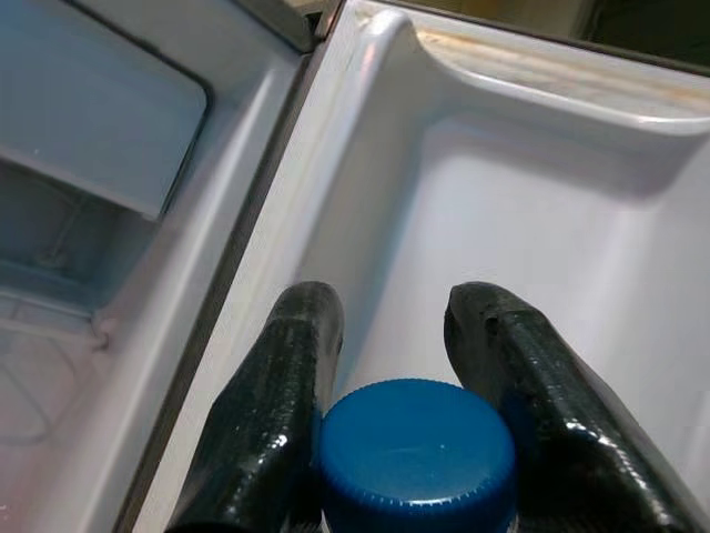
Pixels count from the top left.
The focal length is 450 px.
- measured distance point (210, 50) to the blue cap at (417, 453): 31 cm.
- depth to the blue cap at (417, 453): 6 cm.
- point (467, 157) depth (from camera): 21 cm.
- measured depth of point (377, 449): 6 cm.
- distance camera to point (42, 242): 49 cm.
